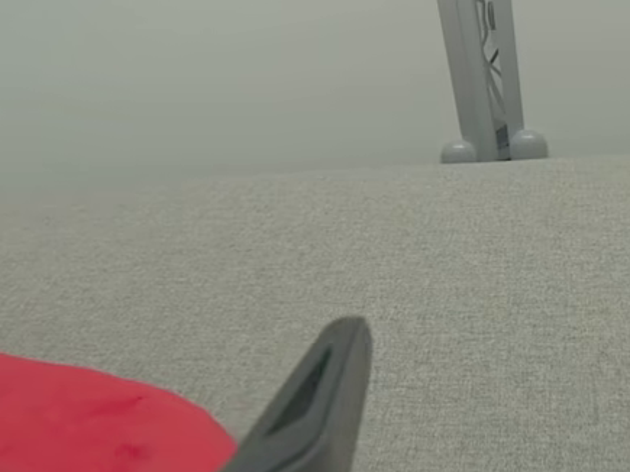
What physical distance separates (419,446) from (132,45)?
2.089 ft

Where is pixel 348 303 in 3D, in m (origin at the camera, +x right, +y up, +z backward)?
(0.015, -0.031, -0.334)

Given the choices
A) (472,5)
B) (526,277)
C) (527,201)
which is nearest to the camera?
(526,277)

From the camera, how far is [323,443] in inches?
3.34

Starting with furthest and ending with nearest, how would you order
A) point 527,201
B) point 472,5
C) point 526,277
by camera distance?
point 472,5
point 527,201
point 526,277

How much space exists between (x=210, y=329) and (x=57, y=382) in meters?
0.07

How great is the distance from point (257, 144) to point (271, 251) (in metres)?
0.43

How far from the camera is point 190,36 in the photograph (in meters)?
0.77

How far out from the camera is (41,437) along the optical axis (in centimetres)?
26.6

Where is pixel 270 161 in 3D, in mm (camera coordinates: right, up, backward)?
(-45, 80, -814)

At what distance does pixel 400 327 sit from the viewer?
30.9cm

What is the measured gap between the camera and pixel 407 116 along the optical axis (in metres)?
0.74

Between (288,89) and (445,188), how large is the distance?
379 mm

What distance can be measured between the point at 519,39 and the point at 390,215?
0.35 metres

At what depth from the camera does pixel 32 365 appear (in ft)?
1.05

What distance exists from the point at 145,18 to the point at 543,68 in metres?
0.39

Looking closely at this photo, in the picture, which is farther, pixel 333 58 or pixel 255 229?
pixel 333 58

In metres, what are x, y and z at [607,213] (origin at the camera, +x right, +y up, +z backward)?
(0.148, 0.013, -0.347)

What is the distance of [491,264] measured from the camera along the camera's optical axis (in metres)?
0.33

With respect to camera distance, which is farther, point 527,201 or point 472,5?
point 472,5

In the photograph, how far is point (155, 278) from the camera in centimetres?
39.7

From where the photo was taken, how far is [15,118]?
881mm
